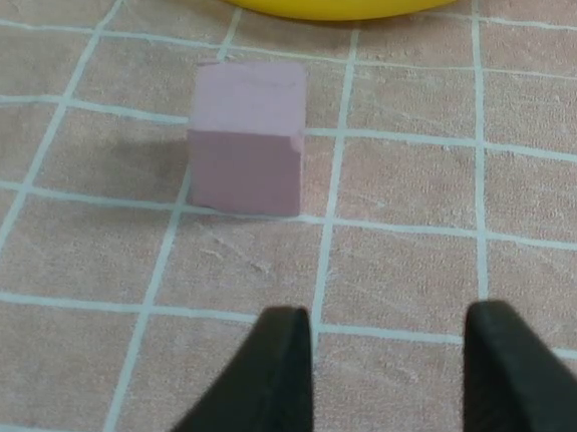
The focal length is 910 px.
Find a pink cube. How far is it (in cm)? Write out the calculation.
Pixel: (246, 131)
Opposite edges: (242, 213), (250, 62)
Size in the image = sqrt((250 - 242)^2 + (213 - 62)^2) = 151 px
Physical size ≈ 4.8 cm
Depth = focal length * physical size / size in the image = 910 * 4.8 / 151 = 28.9 cm
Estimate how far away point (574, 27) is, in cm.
37.7
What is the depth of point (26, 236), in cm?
28.1
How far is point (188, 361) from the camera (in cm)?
25.1
